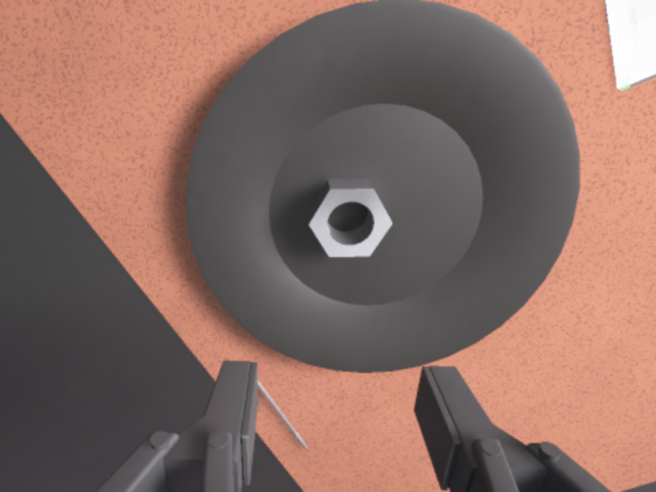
[INFO] d(the plate seen at <431, 161>, the nut seen at <357, 237>): 5.7 cm
[INFO] camera proximity the hex key seen at <282, 416> vs the plate seen at <431, 161>: The plate
[INFO] pixel <44, 444> depth beyond pixel <30, 44>: 11.1 cm
[INFO] pixel <321, 470> compared to the nut seen at <357, 237>, nearer: The nut seen at <357, 237>
[INFO] distance camera to pixel <6, 29>: 19.1 cm
[INFO] line length the hex key seen at <282, 416> to pixel <179, 12>: 26.6 cm
[INFO] pixel <179, 12> range from camera: 19.6 cm
[INFO] measured depth of pixel <504, 79>: 20.9 cm
